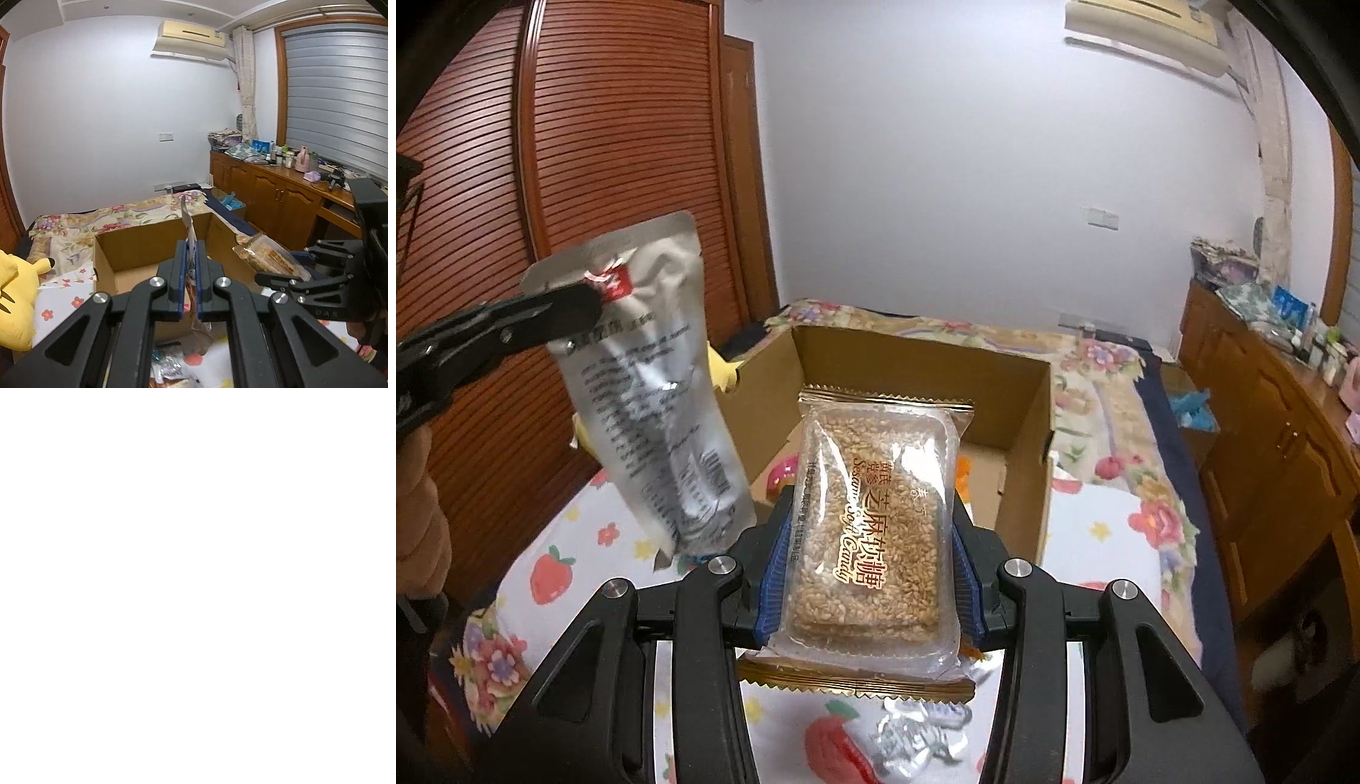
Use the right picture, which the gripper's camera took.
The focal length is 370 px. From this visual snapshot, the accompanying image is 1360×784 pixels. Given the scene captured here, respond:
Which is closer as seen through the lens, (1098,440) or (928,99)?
(1098,440)

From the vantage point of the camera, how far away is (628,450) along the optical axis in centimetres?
13.3

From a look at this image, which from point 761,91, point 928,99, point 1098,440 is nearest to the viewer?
point 1098,440

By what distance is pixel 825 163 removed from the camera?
1.81 metres

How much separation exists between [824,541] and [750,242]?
2.27 meters

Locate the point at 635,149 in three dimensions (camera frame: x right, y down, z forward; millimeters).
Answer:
(-636, -689, 692)

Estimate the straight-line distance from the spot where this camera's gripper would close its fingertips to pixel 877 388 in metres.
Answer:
0.32

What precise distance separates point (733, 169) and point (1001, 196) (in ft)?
4.28

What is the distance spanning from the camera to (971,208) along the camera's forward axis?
171.0 centimetres

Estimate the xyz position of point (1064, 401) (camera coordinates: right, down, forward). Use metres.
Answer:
(0.563, 0.002, 0.961)

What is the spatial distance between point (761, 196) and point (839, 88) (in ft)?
2.69

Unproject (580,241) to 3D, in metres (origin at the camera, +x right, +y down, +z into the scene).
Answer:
(-0.706, -0.390, 0.645)

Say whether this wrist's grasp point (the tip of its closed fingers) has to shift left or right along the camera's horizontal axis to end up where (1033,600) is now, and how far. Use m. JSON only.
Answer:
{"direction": "right", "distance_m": 0.034}

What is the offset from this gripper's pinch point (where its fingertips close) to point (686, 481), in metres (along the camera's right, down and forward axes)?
(-0.088, 0.003, 0.032)

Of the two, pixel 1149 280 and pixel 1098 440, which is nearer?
pixel 1098 440

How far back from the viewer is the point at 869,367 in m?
0.43

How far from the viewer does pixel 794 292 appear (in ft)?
7.89

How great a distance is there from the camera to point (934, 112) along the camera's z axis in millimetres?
1457

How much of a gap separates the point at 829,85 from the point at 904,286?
4.286ft

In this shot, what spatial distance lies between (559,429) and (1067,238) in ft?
7.35

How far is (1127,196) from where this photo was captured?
1.32 meters

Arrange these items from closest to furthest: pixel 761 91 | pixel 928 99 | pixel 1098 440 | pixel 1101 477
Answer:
pixel 1101 477
pixel 1098 440
pixel 928 99
pixel 761 91

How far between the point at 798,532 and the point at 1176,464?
101.6 centimetres

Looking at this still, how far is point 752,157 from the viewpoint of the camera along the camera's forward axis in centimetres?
177.8

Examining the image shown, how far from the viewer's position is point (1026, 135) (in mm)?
1366

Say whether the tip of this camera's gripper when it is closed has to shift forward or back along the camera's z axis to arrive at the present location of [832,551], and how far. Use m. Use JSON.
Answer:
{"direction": "back", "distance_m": 0.035}

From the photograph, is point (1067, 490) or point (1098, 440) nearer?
point (1067, 490)
